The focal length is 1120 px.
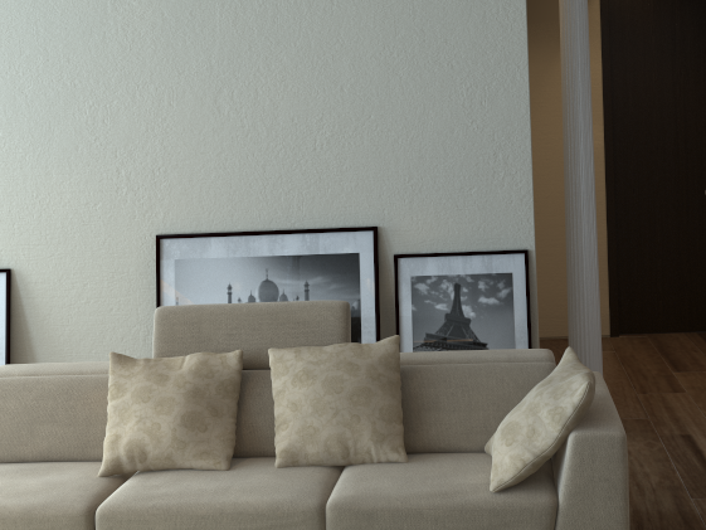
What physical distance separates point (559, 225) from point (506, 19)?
127 inches

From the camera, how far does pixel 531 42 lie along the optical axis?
27.8ft

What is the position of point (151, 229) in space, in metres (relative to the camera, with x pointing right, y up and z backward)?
(-1.07, 0.19, -6.01)

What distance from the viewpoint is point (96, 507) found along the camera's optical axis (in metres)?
3.91

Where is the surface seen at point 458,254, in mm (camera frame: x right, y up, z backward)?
(550, 53, -5779)

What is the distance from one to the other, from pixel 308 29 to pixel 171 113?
2.80 feet

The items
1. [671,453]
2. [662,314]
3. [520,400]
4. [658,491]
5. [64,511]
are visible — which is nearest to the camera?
[64,511]

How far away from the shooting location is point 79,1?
5.94 meters

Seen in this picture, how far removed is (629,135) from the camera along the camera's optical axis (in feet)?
28.0

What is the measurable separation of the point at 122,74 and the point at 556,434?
3.35 m

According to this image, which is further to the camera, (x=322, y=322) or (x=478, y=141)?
(x=478, y=141)

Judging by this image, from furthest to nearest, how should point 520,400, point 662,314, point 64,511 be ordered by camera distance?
point 662,314
point 520,400
point 64,511

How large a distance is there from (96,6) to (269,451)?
2.83m

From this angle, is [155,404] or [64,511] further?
[155,404]

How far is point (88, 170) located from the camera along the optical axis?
19.8ft

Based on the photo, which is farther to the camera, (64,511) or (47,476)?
(47,476)

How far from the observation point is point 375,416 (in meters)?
4.11

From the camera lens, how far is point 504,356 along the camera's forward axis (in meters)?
4.40

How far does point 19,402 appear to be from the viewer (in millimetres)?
4495

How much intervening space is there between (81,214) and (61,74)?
29.4 inches

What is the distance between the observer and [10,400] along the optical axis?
14.8 feet

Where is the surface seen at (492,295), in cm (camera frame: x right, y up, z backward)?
(72, -16, -575)

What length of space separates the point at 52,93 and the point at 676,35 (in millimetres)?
4806
